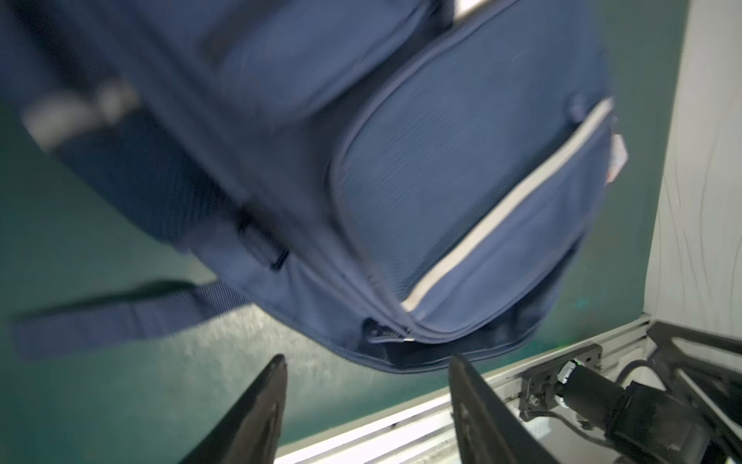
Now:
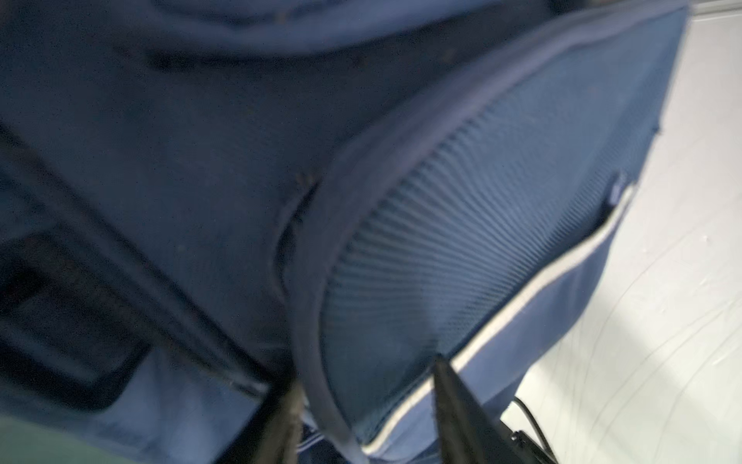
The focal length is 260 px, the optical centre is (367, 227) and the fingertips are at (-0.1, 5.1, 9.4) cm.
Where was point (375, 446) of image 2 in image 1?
[410, 304]
